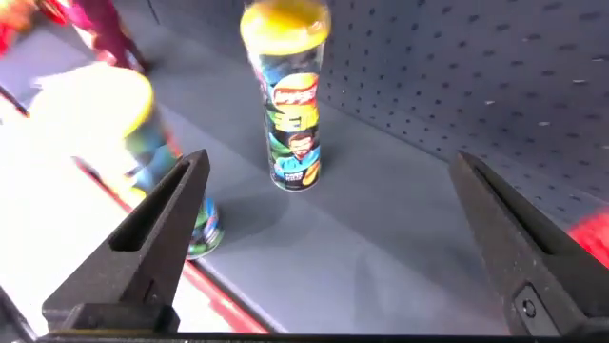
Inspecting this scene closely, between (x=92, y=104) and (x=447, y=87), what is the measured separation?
336mm

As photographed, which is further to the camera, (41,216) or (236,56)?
(236,56)

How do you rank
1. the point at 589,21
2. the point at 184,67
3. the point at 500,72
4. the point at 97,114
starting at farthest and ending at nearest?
the point at 184,67 > the point at 500,72 > the point at 589,21 > the point at 97,114

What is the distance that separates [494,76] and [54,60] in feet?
2.402

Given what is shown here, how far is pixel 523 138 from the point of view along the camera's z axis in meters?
0.338

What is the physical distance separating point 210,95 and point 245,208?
0.230 meters

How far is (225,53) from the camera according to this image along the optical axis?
0.587 metres

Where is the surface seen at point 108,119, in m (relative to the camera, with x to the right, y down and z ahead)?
(-0.112, -0.030, 0.181)

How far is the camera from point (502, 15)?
0.274 metres

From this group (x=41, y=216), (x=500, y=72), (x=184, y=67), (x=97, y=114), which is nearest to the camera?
(x=97, y=114)

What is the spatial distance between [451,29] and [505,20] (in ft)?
0.153

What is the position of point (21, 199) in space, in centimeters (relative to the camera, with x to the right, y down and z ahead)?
(-38.4, 3.7, 42.8)

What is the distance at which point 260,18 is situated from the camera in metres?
0.243

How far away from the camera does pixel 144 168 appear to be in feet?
0.680

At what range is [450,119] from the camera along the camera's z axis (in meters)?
0.379

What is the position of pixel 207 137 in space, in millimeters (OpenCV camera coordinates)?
(-141, -50, 465)

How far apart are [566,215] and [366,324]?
0.271 m

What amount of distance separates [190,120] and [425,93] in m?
0.341

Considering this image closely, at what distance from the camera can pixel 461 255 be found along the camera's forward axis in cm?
34.9

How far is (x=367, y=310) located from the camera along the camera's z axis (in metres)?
0.316

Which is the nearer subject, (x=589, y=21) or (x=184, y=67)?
(x=589, y=21)

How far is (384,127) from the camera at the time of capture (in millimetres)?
455
